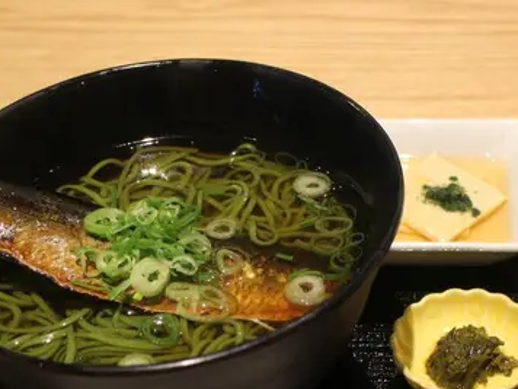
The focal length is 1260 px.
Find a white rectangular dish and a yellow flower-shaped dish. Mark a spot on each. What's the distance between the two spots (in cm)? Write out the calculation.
White rectangular dish: pixel (476, 146), depth ≈ 61.8 cm
Yellow flower-shaped dish: pixel (466, 313), depth ≈ 51.7 cm
Offset across the image ≈ 8.1 cm
Depth offset = 61.8 - 51.7 = 10.1 cm
Straight-line distance = √(offset across the image² + depth offset²) = √(8.1² + 10.1²) = 12.9 cm
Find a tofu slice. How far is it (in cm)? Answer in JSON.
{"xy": [434, 213], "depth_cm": 58.3}
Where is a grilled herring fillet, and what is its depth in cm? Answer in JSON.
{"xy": [61, 235], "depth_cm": 49.0}
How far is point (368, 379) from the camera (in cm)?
49.5
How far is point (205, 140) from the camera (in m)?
0.535
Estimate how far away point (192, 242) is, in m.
0.490
